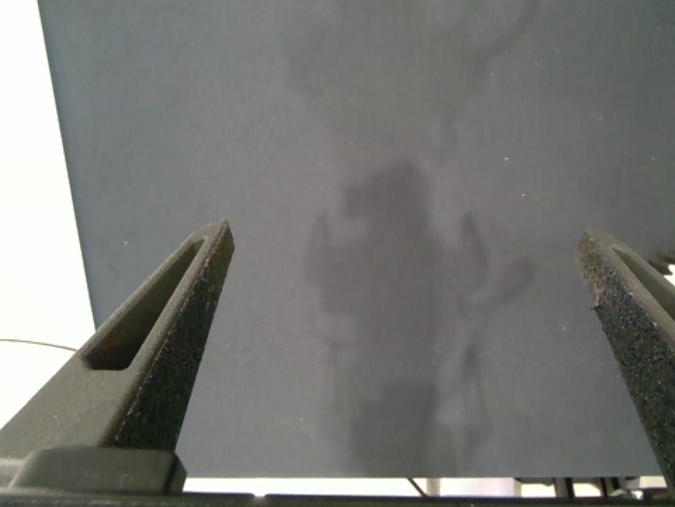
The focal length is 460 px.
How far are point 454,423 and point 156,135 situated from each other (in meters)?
0.311

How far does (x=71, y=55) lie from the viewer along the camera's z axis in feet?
1.091

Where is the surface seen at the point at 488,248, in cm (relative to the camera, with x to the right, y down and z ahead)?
(11.0, -0.4, 32.4)

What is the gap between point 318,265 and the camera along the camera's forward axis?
342mm

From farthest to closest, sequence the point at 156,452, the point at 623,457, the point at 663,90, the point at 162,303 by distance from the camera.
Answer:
the point at 623,457 > the point at 663,90 > the point at 162,303 > the point at 156,452

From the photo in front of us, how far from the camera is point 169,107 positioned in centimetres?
33.1

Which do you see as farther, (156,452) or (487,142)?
(487,142)

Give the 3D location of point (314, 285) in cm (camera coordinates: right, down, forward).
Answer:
(-1.7, 2.4, 34.5)

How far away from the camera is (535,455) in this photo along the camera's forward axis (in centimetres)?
34.9

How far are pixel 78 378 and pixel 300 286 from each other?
27.0 centimetres

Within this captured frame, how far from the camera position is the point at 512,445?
35.0 centimetres

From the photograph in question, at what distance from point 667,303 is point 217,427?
1.156 ft

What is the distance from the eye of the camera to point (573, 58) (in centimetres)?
29.4

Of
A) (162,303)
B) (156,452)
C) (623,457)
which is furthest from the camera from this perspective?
(623,457)

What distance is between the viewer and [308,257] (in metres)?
0.342

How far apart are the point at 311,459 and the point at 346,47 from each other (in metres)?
0.314

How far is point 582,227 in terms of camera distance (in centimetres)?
31.3

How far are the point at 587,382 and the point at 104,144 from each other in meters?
0.401

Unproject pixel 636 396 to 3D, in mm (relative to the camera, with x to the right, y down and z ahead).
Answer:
(64, 31, 93)

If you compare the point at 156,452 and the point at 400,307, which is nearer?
the point at 156,452

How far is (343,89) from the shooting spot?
31.5 cm

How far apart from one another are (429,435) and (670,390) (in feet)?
0.985

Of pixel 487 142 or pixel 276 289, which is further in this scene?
pixel 276 289
